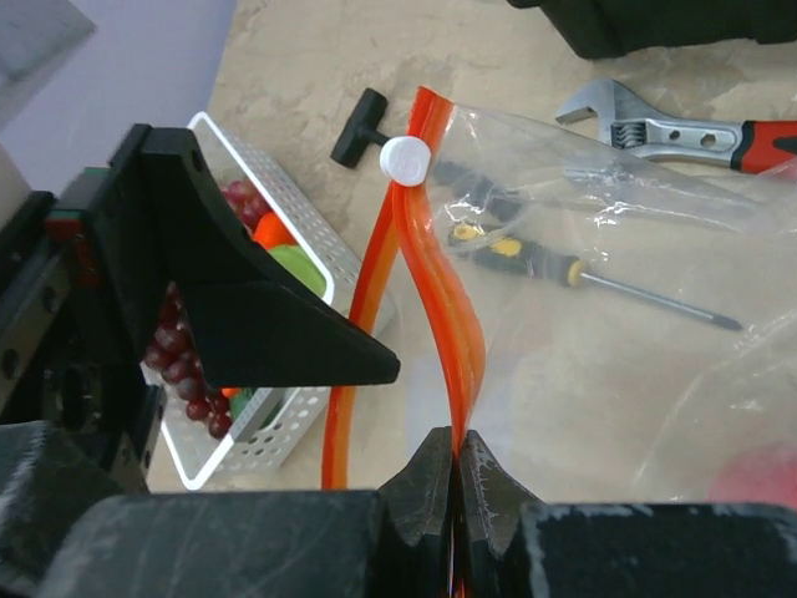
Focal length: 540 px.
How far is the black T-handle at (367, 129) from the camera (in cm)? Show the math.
Real size ≈ 7.2 cm
Endpoints: (349, 167), (384, 96)
Apparent size = √((384 − 349)² + (167 − 96)²) = 79 px
Depth = focal length × real size / apparent size = 540 × 7.2 / 79 = 49.2 cm
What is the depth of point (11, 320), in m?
0.107
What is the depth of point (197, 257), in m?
0.179
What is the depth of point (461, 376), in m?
0.135
